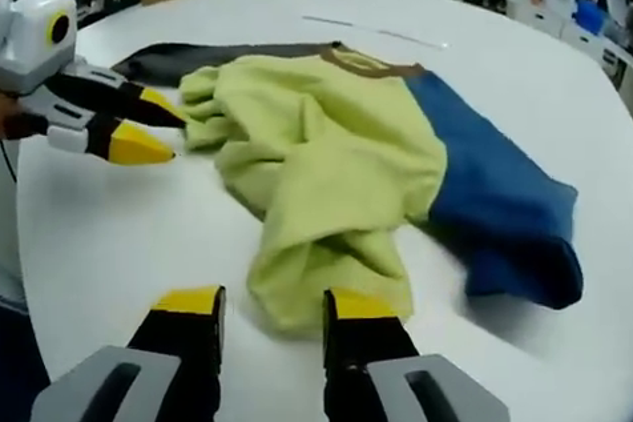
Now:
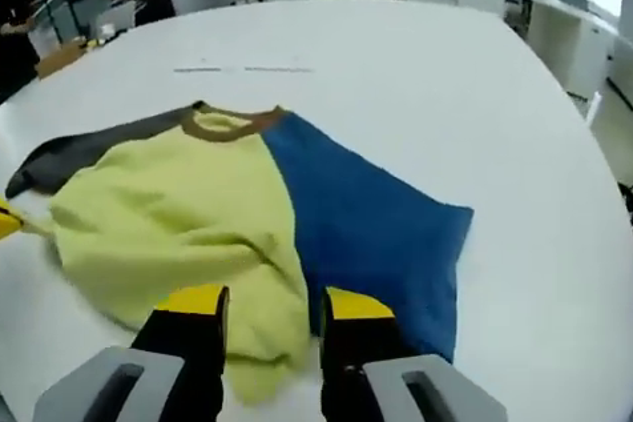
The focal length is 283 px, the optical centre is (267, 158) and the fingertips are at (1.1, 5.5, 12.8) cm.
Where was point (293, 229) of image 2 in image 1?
[443, 161]
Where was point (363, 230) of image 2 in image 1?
[501, 177]
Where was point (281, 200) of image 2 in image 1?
[427, 136]
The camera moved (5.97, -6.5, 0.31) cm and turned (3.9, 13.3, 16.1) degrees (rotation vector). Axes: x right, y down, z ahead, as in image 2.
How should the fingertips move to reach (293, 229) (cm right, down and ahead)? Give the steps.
In image 1: (443, 161)
Lens distortion: too large to triangulate
Estimated depth ≈ 19.2 cm
Right of the camera ≈ 1.8 cm
Down from the camera ≈ 5.0 cm
Offset = (right, down, depth) - fingertips = (1.8, 5.0, 19.2) - (1.1, 5.5, 12.8) = (0.7, -0.5, 6.4) cm
Between the fingers? no
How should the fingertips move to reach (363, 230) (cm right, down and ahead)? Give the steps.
In image 1: (501, 177)
Lens distortion: too large to triangulate
Estimated depth ≈ 17.9 cm
Right of the camera ≈ 6.5 cm
Down from the camera ≈ 4.9 cm
Offset = (right, down, depth) - fingertips = (6.5, 4.9, 17.9) - (1.1, 5.5, 12.8) = (5.4, -0.6, 5.1) cm
Between the fingers? no
